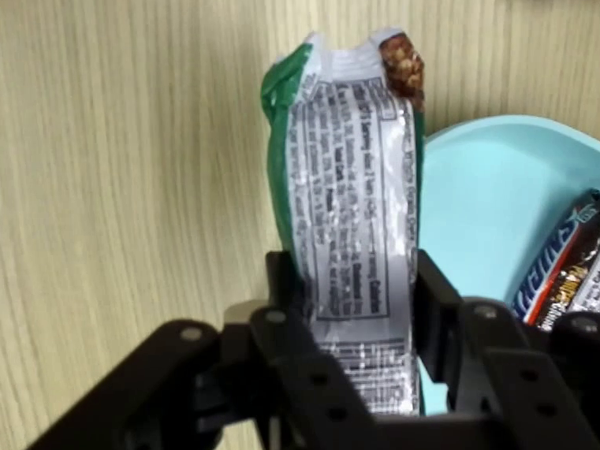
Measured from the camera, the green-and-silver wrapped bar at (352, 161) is 142 millimetres away.
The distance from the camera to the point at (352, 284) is 149 millimetres.
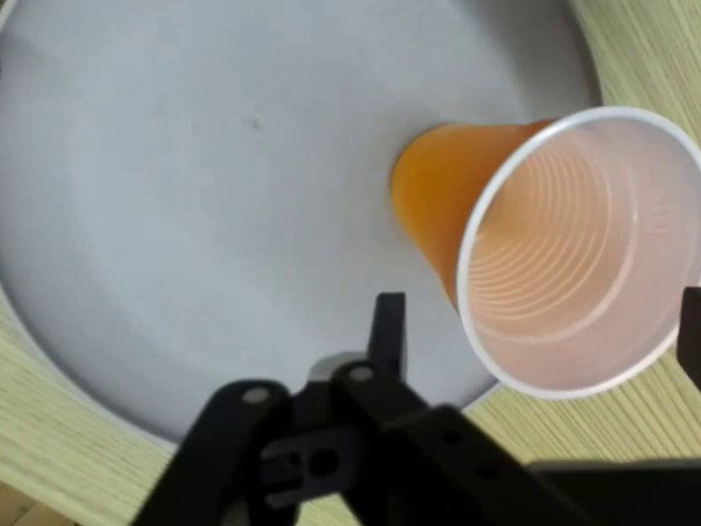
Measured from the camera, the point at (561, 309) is 232 millimetres away.
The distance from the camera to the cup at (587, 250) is 235 millimetres.
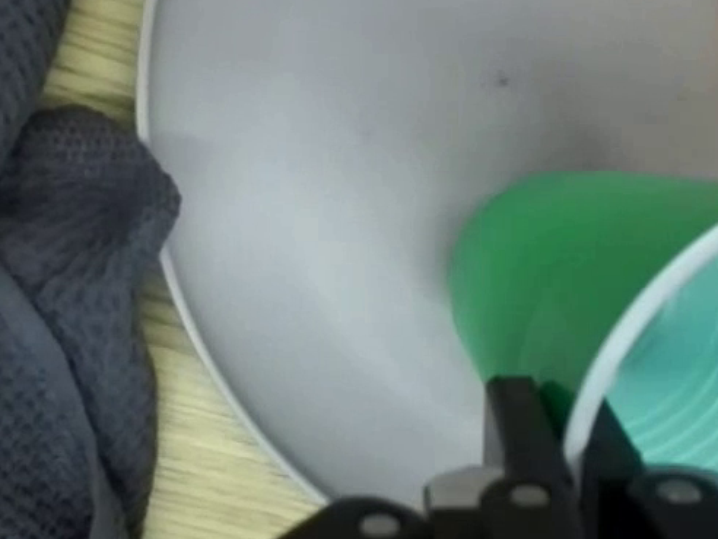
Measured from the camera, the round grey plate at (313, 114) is 269 millimetres away.
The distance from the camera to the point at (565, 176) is 259 millimetres.
